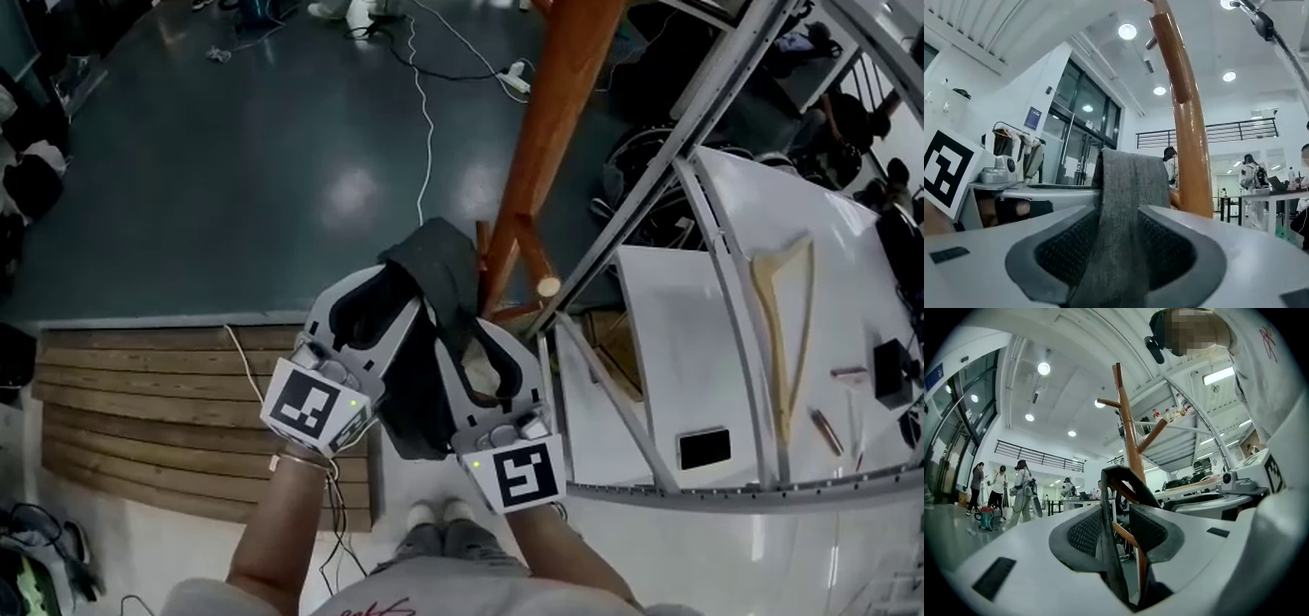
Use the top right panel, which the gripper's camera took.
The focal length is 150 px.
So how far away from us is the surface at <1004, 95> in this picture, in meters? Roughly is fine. 2.25 meters or so.
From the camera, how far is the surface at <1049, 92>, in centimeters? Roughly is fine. 302 centimeters from the camera.
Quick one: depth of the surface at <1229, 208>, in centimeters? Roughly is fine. 300 centimeters.
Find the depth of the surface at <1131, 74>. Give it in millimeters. Roughly 4662 millimeters.
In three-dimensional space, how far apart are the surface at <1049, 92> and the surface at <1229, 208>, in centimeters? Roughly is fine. I'd say 493 centimeters.
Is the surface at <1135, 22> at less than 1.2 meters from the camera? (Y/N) N.
